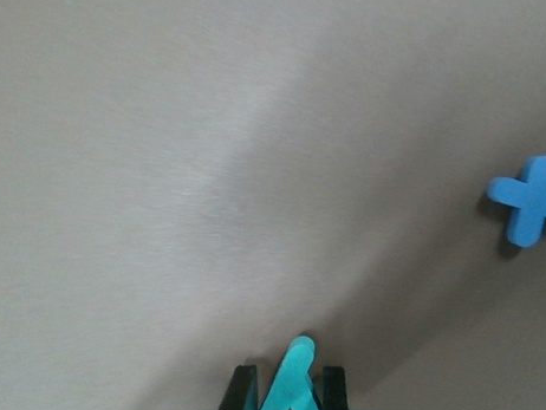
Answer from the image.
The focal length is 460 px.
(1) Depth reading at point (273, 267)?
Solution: 159 mm
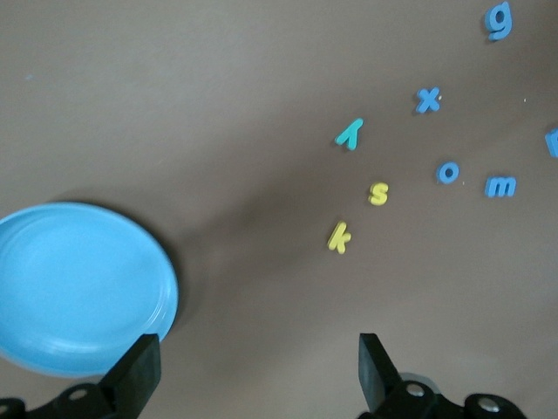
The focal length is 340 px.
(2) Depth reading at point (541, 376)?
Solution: 530 mm
